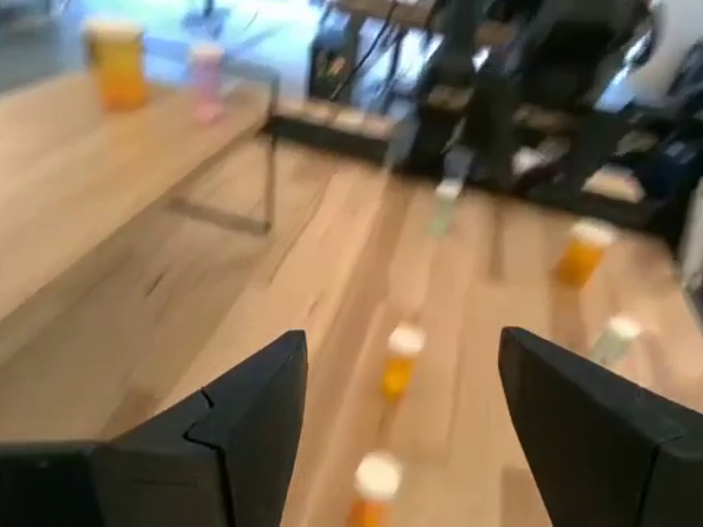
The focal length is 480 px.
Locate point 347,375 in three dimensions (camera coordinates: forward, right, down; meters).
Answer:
(0.412, -0.003, 0.098)

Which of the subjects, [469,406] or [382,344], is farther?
[382,344]

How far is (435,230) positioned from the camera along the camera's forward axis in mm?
619

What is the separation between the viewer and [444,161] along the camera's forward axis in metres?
0.713

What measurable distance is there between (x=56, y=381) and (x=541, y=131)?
0.418m

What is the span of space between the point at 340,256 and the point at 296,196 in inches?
5.22

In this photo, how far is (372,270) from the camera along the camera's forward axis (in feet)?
1.745

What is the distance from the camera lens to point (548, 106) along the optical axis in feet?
1.126

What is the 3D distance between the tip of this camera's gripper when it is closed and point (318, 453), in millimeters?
273

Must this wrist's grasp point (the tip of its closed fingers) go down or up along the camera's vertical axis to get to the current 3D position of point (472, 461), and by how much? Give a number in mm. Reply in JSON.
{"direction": "down", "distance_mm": 133}

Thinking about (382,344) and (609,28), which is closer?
(609,28)

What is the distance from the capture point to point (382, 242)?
58.0 cm

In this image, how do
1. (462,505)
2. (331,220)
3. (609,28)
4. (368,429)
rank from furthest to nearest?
(331,220) → (368,429) → (462,505) → (609,28)

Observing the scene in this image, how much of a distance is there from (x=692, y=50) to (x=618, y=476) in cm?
560.8

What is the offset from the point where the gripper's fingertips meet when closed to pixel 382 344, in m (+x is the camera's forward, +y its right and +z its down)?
(0.338, 0.018, 0.057)

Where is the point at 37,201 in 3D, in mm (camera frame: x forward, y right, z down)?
(296, -196, -39)

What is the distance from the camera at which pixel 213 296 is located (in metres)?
0.463

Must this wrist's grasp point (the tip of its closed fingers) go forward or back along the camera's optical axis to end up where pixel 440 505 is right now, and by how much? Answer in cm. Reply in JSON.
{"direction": "forward", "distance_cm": 22.3}

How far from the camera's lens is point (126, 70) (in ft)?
1.335

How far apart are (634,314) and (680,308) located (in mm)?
75

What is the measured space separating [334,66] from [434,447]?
8.356 feet

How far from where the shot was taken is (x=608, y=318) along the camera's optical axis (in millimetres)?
529

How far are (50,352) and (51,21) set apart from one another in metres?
4.340

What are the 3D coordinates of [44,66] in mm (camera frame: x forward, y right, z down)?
(2979, -1921, -1233)

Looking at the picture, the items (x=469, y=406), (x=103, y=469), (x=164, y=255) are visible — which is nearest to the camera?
(x=103, y=469)

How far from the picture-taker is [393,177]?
71.7 cm

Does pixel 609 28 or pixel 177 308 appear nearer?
pixel 609 28
